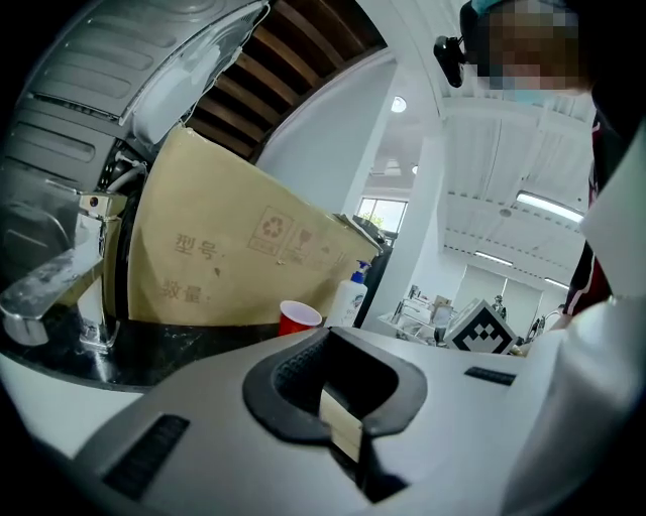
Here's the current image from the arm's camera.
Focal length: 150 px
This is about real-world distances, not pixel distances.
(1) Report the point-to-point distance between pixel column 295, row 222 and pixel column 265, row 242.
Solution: 0.06 metres.
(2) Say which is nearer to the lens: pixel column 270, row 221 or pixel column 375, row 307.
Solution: Pixel column 270, row 221.
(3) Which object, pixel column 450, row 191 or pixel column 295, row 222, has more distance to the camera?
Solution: Pixel column 450, row 191.
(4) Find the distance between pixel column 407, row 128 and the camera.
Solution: 2.23 metres.
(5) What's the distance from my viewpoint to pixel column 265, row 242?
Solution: 0.23 metres.
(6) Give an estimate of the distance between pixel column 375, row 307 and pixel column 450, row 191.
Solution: 2.67 metres.
